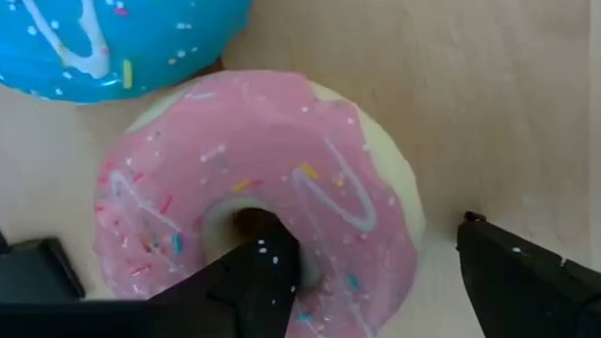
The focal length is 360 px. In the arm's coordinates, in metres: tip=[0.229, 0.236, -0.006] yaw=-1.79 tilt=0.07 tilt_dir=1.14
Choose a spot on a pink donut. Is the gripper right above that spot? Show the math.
Pink donut: pixel (319, 186)
Spot straight below the gripper: (378, 227)
Gap right in the picture: about -0.014 m
Gap up in the picture: about 0.023 m
Picture right, in the arm's axes = (cos(yaw), sin(yaw)) = (cos(-1.79), sin(-1.79)) = (-0.217, -0.976)
Picture up, in the arm's axes = (-sin(yaw), cos(yaw)) = (0.976, -0.217)
Move = gap right * picture right + gap up * picture up = -0.014 * (-0.217, -0.976) + 0.023 * (0.976, -0.217) = (0.025, 0.009) m
Goal = tip + move = (0.229, 0.236) + (0.025, 0.009) = (0.254, 0.245) m
Length of the move = sqrt(0.025^2 + 0.009^2) = 0.027 m
Lined up (within 0.02 m)? 0.027 >= 0.02, so no
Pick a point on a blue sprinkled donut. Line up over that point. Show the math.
Blue sprinkled donut: pixel (108, 19)
Spot straight below the gripper: (378, 227)
Gap right in the picture: about -0.054 m
Gap up in the picture: about 0.058 m
Picture right, in the arm's axes = (cos(yaw), sin(yaw)) = (cos(-1.79), sin(-1.79)) = (-0.217, -0.976)
Picture up, in the arm's axes = (-sin(yaw), cos(yaw)) = (0.976, -0.217)
Move = gap right * picture right + gap up * picture up = -0.054 * (-0.217, -0.976) + 0.058 * (0.976, -0.217) = (0.068, 0.040) m
Goal = tip + move = (0.229, 0.236) + (0.068, 0.040) = (0.297, 0.276) m
Length of the move = sqrt(0.068^2 + 0.040^2) = 0.079 m
Lined up before the move (within 0.02 m)? 0.079 >= 0.02, so no
